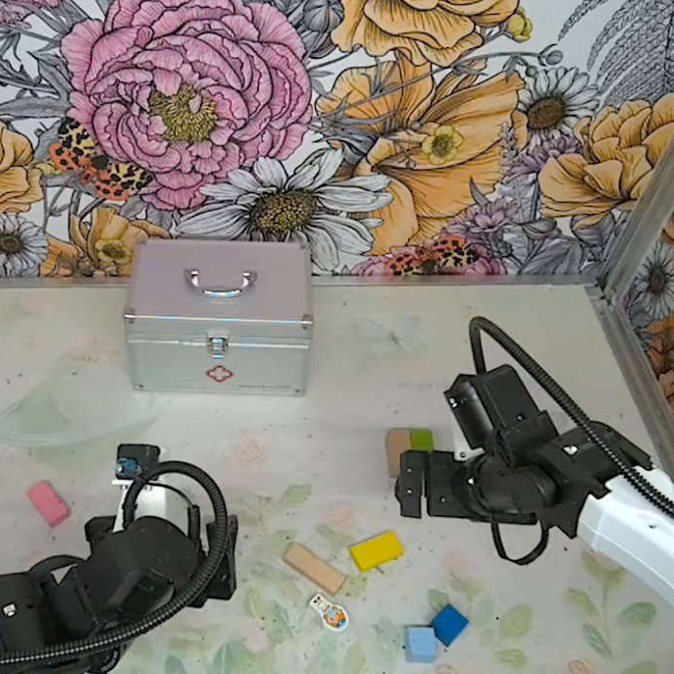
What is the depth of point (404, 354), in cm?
116.2
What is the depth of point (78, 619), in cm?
53.7
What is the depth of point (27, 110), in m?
1.028
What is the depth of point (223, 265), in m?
1.024
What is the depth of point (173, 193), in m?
1.143
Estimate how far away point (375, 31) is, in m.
0.956
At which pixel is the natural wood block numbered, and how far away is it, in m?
(320, 571), 0.913 m
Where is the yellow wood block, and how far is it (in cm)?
(383, 550), 93.6 cm
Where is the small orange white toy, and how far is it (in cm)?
(335, 616), 87.0 cm
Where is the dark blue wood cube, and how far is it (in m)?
(448, 623), 0.860 m
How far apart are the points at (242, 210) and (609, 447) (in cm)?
71.6
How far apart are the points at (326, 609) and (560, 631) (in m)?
0.281
